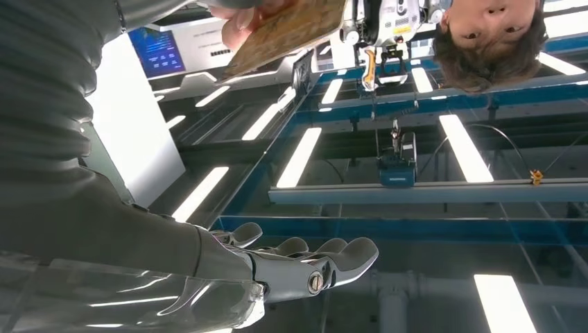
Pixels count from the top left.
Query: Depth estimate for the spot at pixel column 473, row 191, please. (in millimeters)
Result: Looks like 2276 millimeters.
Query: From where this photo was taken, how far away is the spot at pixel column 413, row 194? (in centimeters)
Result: Depth: 246.9 centimeters.
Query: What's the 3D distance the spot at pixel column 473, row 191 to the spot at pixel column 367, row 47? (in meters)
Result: About 1.354 meters apart.
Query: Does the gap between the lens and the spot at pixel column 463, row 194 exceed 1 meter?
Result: Yep.
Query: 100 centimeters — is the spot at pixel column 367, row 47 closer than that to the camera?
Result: Nope.
